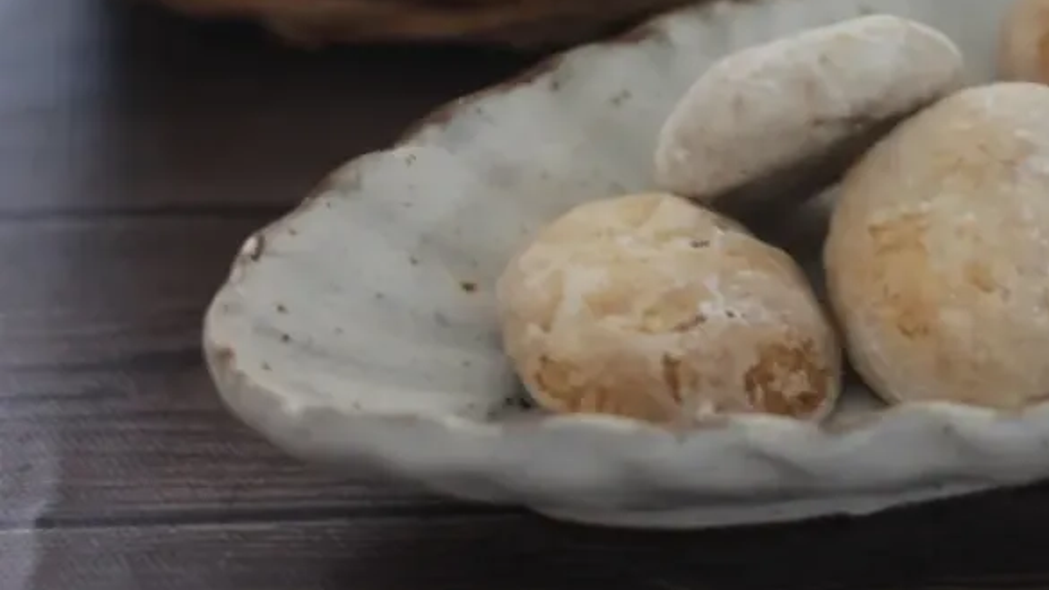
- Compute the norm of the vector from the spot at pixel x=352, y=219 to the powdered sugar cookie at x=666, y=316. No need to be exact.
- 2 in
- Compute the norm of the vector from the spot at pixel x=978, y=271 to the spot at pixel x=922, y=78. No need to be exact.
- 1 in
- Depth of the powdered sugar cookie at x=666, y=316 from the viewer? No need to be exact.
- 14 in
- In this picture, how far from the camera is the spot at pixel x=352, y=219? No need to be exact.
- 15 in
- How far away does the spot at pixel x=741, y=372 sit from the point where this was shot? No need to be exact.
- 14 in
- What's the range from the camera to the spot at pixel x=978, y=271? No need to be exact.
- 14 in
